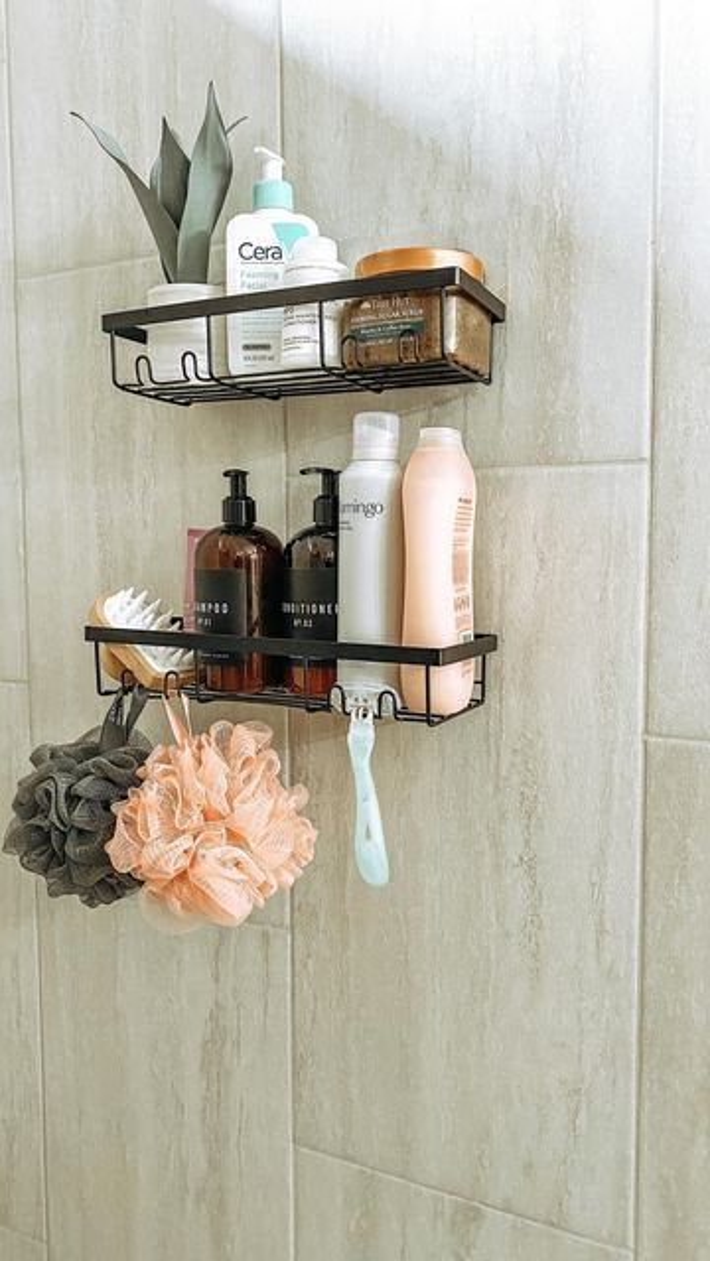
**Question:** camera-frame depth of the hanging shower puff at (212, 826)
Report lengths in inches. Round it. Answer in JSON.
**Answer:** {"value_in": 50}

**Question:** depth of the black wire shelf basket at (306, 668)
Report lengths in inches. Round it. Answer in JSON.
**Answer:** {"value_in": 50}

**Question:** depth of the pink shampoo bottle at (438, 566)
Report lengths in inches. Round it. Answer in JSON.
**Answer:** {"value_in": 47}

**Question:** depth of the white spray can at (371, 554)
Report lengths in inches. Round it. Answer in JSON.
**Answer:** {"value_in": 48}

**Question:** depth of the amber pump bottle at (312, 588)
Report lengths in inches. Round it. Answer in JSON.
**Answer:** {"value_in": 50}

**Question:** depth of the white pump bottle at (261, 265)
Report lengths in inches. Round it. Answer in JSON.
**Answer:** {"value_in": 50}

